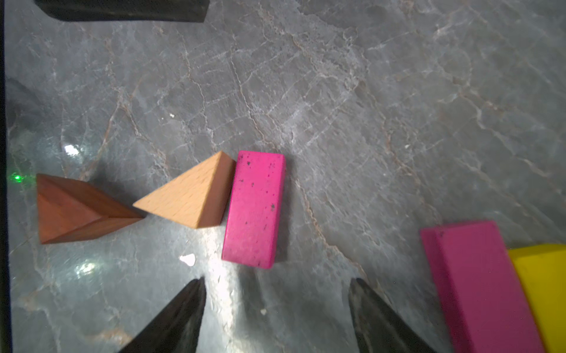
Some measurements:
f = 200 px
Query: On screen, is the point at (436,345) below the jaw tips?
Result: Yes.
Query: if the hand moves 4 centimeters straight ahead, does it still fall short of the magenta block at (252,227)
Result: no
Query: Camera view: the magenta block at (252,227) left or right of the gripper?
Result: Left, I think.
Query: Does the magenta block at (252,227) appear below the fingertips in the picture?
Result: No.
